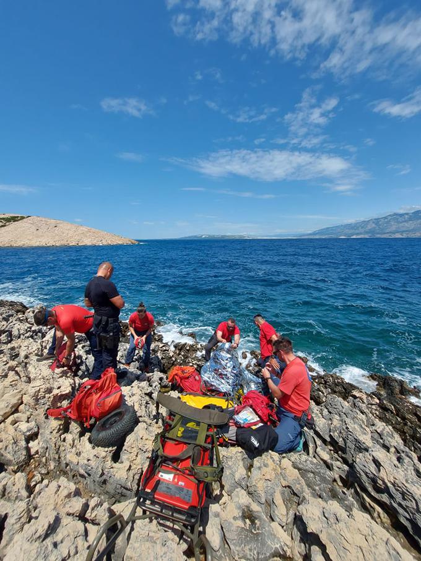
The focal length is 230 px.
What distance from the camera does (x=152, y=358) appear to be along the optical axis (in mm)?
9602

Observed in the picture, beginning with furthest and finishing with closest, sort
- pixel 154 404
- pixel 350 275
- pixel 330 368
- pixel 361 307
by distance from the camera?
1. pixel 350 275
2. pixel 361 307
3. pixel 330 368
4. pixel 154 404

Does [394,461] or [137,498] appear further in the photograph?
[394,461]

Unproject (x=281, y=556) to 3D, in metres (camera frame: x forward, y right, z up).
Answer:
(3.20, 1.00, -3.88)

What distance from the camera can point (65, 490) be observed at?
360 cm

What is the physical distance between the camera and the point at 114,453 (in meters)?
4.13

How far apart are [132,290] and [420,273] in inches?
1533

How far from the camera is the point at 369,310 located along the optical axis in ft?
57.3

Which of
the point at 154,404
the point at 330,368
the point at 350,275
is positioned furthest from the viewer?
the point at 350,275

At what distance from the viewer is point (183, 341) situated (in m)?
12.5

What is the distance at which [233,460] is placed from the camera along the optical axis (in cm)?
419

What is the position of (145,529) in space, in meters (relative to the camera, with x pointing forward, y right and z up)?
(3.23, -0.93, -3.53)

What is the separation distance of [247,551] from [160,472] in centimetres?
158

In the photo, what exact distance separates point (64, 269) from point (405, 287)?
4365 cm

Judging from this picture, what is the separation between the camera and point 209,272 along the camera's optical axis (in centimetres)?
3497

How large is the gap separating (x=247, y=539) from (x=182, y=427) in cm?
172

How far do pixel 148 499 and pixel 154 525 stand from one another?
1.71ft

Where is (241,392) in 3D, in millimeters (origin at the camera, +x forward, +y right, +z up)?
(6953, 936, -3421)

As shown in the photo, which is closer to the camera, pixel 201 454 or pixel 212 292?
pixel 201 454

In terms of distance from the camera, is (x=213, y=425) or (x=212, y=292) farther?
(x=212, y=292)

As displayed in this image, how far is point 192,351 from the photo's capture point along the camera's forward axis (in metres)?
11.2

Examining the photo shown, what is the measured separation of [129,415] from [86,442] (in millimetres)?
815

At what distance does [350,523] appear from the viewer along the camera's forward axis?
328cm
